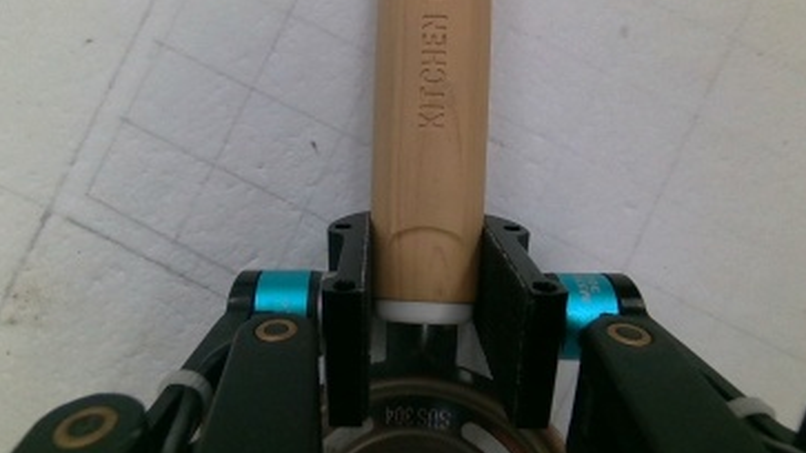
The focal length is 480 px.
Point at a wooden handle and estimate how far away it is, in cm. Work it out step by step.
Position in the image: (434, 9)
Opposite edges: (375, 132), (486, 135)
Size in the image = sqrt((486 - 375)^2 + (135 - 132)^2) = 111 px
Physical size: about 1.9 cm
Depth = focal length * physical size / size in the image = 480 * 1.9 / 111 = 8.2 cm
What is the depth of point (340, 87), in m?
0.108
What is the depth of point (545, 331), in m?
0.069
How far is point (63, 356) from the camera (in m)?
0.106
